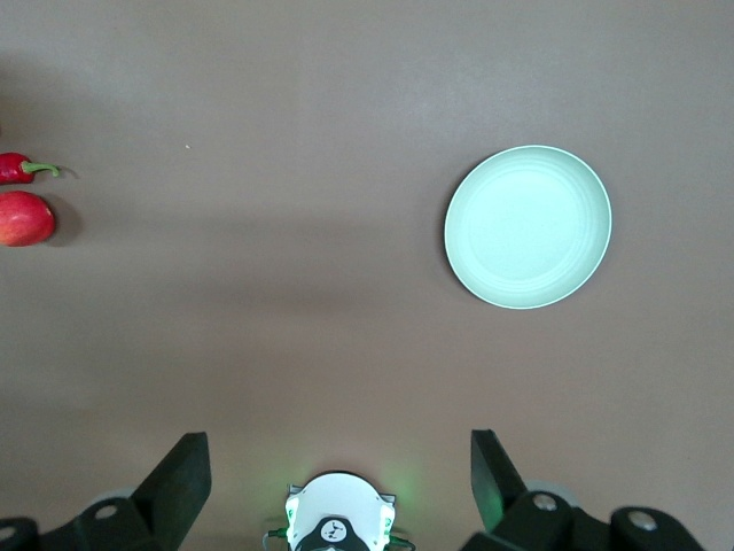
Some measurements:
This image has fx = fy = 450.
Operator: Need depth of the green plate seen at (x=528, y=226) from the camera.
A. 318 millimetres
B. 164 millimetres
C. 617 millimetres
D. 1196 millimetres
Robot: C
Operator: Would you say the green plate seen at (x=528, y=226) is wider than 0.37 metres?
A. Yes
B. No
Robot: B
